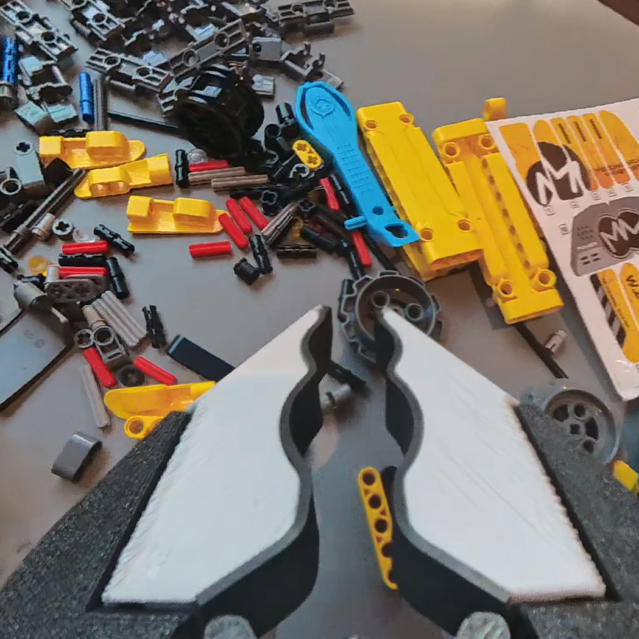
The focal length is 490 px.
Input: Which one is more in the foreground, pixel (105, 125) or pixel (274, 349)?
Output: Comparing pixel (105, 125) and pixel (274, 349), the smaller distance from the camera belongs to pixel (274, 349).
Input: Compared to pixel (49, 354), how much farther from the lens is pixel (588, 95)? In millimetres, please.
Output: The range offset of pixel (588, 95) beyond pixel (49, 354) is 67 millimeters.
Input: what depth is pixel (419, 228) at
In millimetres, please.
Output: Relative to the camera, pixel (419, 228) sits at a depth of 192 millimeters.
